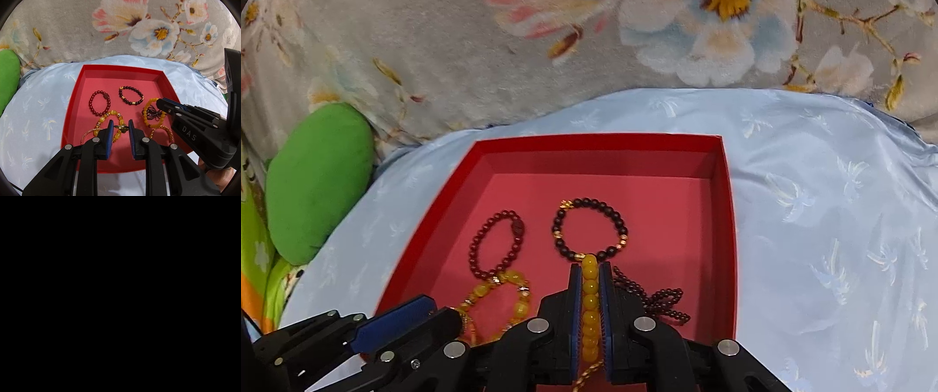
I'm trying to tell which is farther from the camera, the surface at (162, 32) or the surface at (49, 100). Answer: the surface at (162, 32)
I'm trying to tell which is farther from the camera, the surface at (128, 93) or the surface at (93, 57). Answer: the surface at (93, 57)
I'm trying to tell which is farther from the camera, the red tray at (120, 67) or the surface at (140, 41). Answer: the surface at (140, 41)
I'm trying to tell which is farther from the camera, the surface at (71, 126) or the surface at (105, 105). Answer: the surface at (105, 105)
